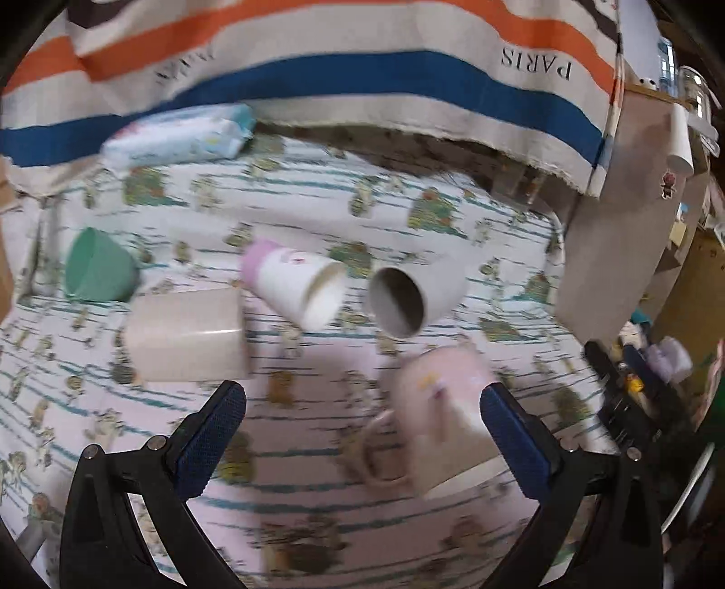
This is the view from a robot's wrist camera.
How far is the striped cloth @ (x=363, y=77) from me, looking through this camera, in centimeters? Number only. 26.5
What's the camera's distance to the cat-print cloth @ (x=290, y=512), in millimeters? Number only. 142
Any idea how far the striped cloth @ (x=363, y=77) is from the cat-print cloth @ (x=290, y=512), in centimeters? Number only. 44.1
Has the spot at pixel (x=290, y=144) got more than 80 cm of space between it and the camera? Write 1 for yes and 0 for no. 0
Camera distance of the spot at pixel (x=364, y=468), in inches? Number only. 7.1
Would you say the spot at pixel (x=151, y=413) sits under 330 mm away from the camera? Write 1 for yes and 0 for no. 1
